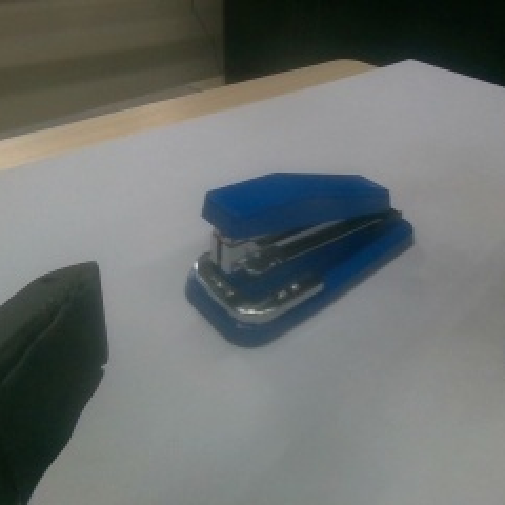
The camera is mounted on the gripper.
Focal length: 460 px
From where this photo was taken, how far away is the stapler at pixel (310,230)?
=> About 9.0 inches.
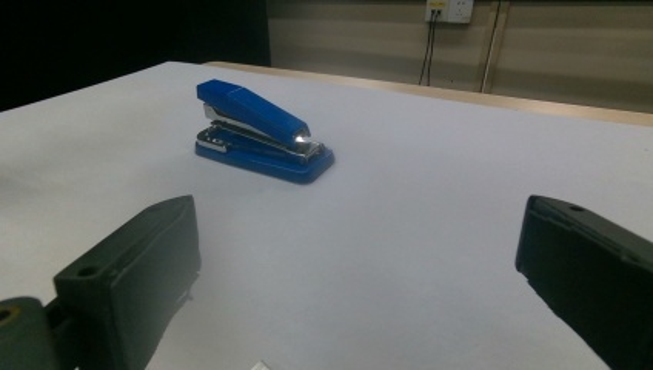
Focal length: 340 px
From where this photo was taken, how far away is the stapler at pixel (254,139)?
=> About 11.4 inches.
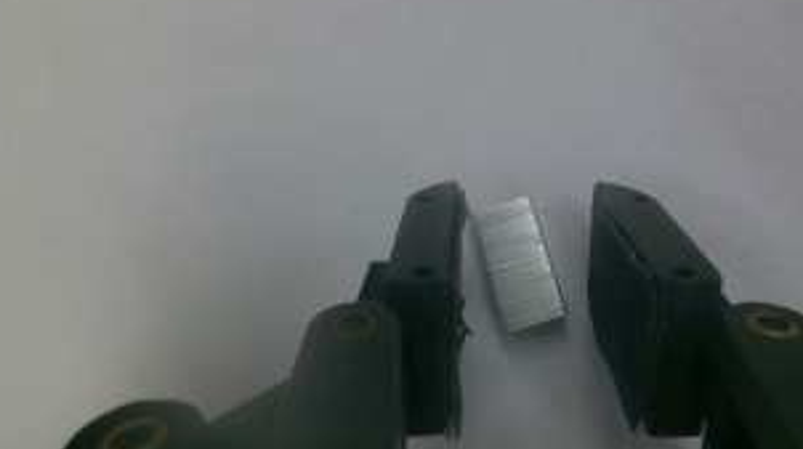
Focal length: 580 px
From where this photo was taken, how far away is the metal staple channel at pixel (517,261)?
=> About 4.4 inches.
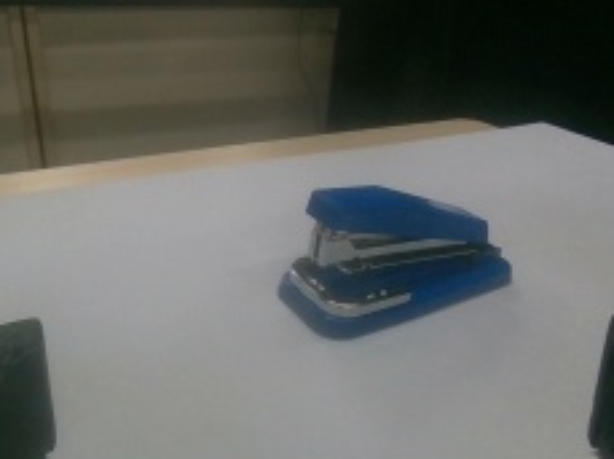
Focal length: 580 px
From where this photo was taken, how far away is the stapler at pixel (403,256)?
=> About 11.9 inches.
